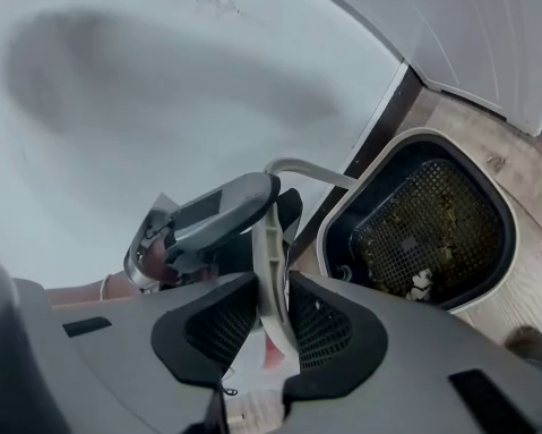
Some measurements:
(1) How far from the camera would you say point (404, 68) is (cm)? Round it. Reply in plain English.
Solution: Its depth is about 22 centimetres.
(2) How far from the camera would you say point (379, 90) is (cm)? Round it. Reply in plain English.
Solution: Its depth is about 26 centimetres.
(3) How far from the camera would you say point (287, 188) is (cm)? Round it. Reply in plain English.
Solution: Its depth is about 40 centimetres.
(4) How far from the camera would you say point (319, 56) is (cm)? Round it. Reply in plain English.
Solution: Its depth is about 20 centimetres.
